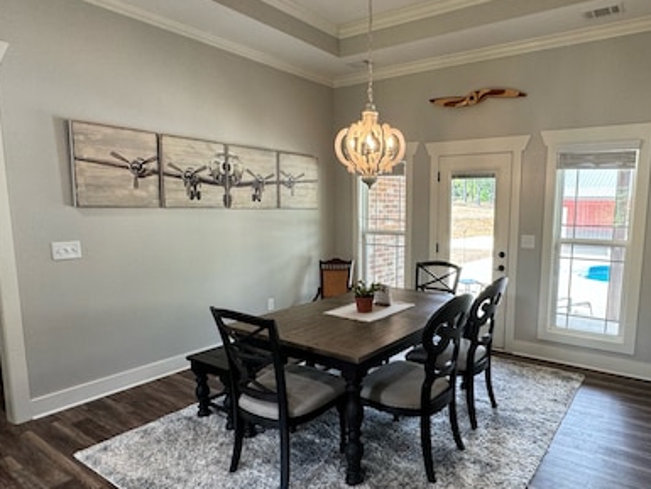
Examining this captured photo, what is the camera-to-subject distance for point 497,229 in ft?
12.9

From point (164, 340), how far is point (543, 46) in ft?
13.7

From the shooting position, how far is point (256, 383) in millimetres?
2260

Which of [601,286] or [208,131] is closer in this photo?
[601,286]

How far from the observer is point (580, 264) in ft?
11.5

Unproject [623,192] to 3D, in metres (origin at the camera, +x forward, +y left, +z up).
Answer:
(3.25, -2.53, 0.45)

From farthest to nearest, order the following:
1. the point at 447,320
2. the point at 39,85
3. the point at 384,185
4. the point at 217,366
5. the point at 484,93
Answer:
the point at 384,185
the point at 484,93
the point at 39,85
the point at 217,366
the point at 447,320

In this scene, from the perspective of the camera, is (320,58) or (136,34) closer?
(136,34)

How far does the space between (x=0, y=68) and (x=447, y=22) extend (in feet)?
10.4

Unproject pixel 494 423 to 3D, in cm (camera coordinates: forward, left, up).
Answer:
(264, -115, -121)

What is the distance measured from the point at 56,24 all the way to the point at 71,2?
20cm

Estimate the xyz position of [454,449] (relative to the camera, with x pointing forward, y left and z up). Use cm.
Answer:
(240, -78, -123)

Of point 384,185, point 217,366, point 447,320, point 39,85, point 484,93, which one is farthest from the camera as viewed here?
point 384,185

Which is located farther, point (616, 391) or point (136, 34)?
point (136, 34)

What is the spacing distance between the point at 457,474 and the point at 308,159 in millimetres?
3616

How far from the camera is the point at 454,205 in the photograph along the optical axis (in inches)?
167

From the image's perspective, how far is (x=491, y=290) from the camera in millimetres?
2497

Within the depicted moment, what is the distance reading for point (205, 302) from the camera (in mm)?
4139

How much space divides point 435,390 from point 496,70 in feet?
10.2

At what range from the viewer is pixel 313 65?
467 centimetres

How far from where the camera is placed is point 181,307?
4.00 meters

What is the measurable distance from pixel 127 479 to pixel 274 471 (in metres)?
0.76

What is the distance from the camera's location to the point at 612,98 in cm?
321
